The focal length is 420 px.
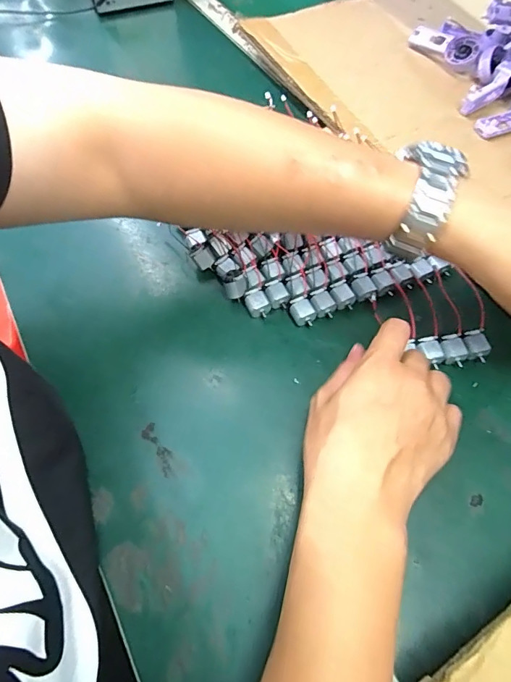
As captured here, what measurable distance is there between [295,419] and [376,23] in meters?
0.567

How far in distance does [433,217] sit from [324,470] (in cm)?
15.8

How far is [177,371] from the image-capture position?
1.174ft

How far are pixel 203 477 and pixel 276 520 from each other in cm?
6.0

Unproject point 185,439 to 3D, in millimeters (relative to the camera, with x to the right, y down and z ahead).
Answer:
(-54, 76, 324)

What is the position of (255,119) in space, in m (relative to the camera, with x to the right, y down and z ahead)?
(0.000, -0.133, 0.253)

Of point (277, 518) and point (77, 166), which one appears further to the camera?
point (277, 518)

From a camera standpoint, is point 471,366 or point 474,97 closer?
point 471,366

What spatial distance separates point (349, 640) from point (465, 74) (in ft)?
2.067

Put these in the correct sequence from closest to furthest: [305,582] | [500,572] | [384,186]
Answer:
1. [305,582]
2. [384,186]
3. [500,572]

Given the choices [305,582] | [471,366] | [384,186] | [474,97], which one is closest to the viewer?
[305,582]

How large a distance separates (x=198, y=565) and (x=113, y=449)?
0.342 ft

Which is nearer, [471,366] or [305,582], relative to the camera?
[305,582]

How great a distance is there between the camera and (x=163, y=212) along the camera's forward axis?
288 mm

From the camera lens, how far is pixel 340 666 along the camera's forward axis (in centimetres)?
19.4

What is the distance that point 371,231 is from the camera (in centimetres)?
26.2

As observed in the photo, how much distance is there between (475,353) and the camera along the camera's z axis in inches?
13.50

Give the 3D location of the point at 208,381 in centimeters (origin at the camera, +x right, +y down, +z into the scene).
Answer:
(-4.0, 3.4, 35.1)

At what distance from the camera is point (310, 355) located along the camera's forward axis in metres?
0.358

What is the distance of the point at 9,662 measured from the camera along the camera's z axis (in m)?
0.179

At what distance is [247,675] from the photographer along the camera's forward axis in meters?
0.250

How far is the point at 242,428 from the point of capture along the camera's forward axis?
1.082ft
